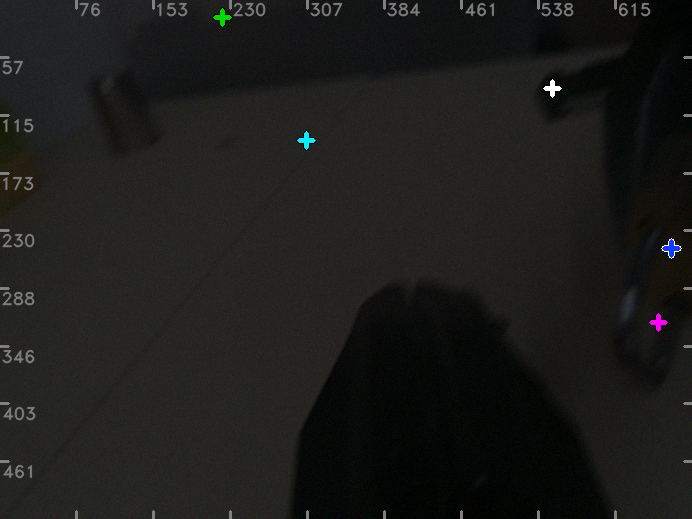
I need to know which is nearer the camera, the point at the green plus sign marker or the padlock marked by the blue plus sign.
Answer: padlock marked by the blue plus sign
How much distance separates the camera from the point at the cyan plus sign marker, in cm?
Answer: 50.2
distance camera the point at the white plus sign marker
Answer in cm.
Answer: 16.1
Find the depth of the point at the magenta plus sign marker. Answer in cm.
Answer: 8.5
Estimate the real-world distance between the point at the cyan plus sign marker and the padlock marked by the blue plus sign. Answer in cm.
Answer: 43.6
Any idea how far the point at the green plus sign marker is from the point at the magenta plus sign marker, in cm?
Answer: 71.8
